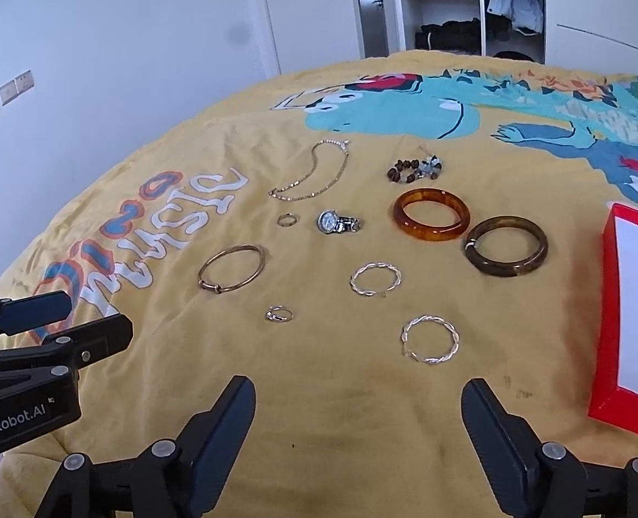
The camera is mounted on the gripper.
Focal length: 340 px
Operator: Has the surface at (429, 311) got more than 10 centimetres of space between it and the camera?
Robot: Yes.
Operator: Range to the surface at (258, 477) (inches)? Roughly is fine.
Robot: 6 inches or so.
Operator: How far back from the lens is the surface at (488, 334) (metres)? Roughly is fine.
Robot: Somewhere near 0.20 metres.
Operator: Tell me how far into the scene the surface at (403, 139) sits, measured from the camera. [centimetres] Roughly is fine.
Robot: The depth is 45 centimetres.
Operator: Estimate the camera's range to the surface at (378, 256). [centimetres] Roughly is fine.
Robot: I'd say 29 centimetres.
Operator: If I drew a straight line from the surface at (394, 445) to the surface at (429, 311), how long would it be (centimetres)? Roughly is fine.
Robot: Somewhere around 10 centimetres.
